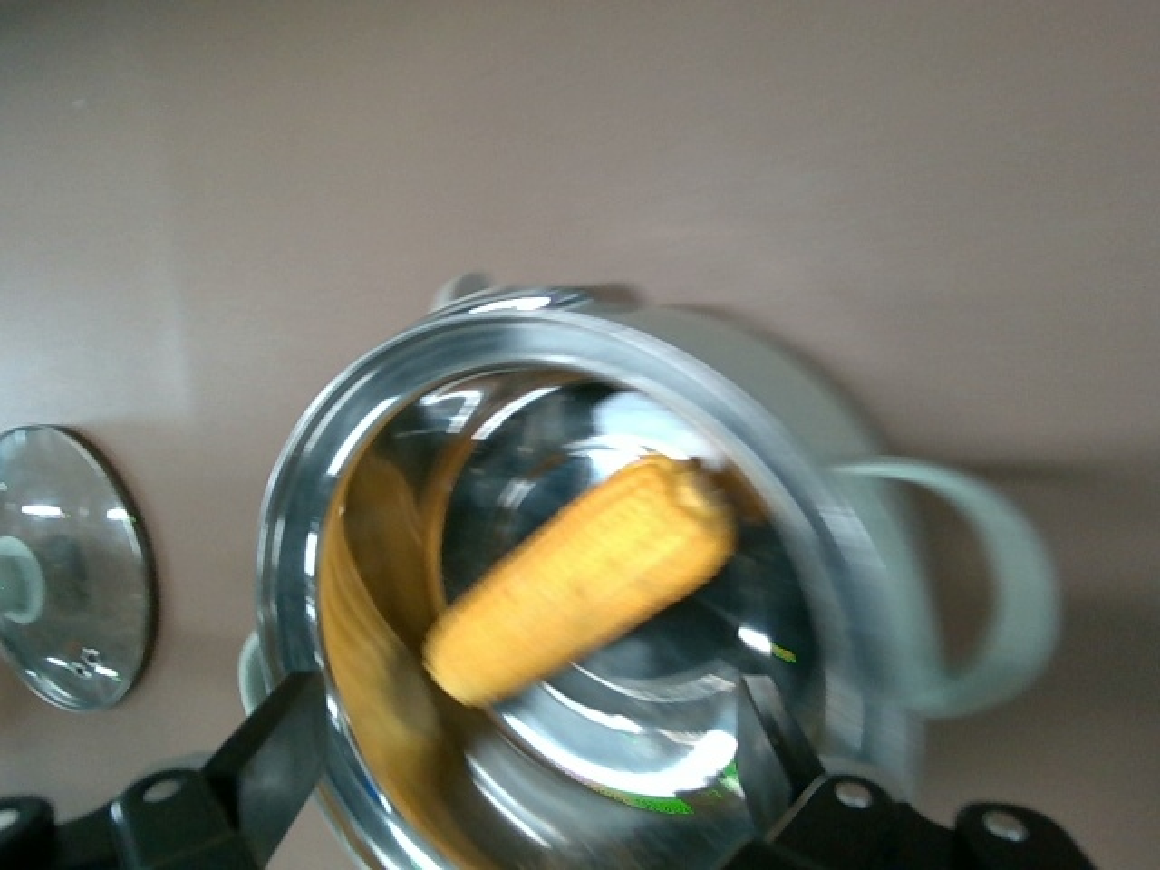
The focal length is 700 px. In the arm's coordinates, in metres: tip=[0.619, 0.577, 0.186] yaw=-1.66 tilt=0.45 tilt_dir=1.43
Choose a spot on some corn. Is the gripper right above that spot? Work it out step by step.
Corn: pixel (646, 535)
Going straight down, the gripper lands at: (657, 592)
Gap right in the image ≈ -0.002 m
Gap up in the image ≈ 0.020 m
Image right, in the arm's axes = (cos(yaw), sin(yaw)) = (cos(-1.66), sin(-1.66)) = (-0.089, -0.996)
Image up, in the arm's axes = (-sin(yaw), cos(yaw)) = (0.996, -0.089)
Move = gap right × image right + gap up × image up = -0.002 × (-0.089, -0.996) + 0.020 × (0.996, -0.089) = (0.020, 0.000) m
New position = tip + move = (0.619, 0.577) + (0.020, 0.000) = (0.639, 0.577) m
Distance to move = √(0.020² + 0.000²) = 0.02000 m
Lined up (within 0.02 m)? 0.02000 ≥ 0.02, so no
